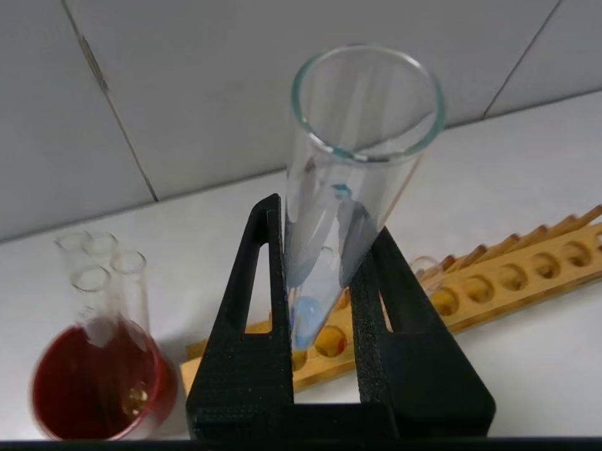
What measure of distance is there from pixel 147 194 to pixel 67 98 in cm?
13.9

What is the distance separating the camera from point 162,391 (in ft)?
0.879

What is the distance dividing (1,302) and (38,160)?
14.8cm

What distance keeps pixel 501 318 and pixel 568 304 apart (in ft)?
0.228

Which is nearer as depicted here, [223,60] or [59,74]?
[59,74]

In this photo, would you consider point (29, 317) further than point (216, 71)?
Yes

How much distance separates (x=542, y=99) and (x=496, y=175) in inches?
5.16

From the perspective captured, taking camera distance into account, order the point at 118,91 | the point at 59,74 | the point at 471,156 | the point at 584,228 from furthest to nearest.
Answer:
the point at 471,156, the point at 584,228, the point at 118,91, the point at 59,74

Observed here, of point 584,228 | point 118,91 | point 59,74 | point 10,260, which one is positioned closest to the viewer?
point 59,74

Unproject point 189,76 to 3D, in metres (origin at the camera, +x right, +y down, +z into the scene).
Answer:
(-0.084, -0.112, 0.298)

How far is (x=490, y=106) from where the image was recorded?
0.478 m

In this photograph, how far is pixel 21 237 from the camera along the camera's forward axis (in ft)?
1.281

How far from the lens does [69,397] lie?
0.893ft

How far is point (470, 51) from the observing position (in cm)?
38.2

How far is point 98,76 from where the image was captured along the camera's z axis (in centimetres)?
27.0

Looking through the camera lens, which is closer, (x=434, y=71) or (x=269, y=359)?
(x=269, y=359)

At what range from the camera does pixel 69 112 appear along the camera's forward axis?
0.943ft

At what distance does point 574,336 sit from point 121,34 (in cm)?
44.7

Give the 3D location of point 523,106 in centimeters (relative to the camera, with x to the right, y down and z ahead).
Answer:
(27.0, -14.5, 50.2)

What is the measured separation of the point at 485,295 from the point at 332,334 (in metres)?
0.120

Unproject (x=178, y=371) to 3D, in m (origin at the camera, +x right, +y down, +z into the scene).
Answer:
(-0.105, 0.125, 0.341)

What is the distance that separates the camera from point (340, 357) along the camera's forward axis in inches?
10.74

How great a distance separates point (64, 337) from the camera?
0.264m
